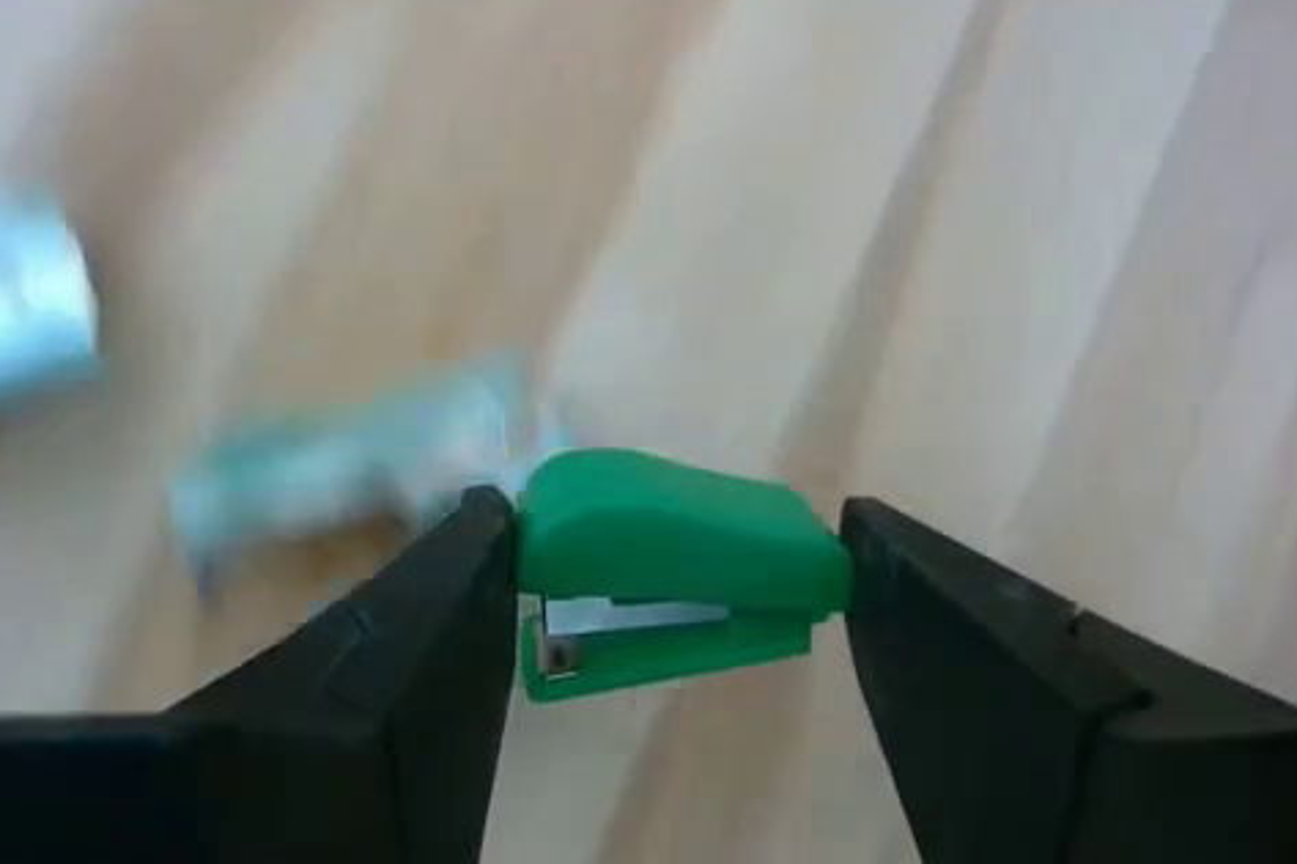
Estimate the small green stapler at pixel (675, 574)'s real width, not how big it looks in the image.
[A] 0.026 metres [B] 0.045 metres [C] 0.078 metres [D] 0.135 metres
[A]

Measure the small green stapler at pixel (675, 574) for me, longest side.
[A] 0.022 metres [B] 0.037 metres
[B]

Which one is more in the foreground, the small green stapler at pixel (675, 574) or the wood table at pixel (1142, 204)?
[A] the wood table [B] the small green stapler
[B]

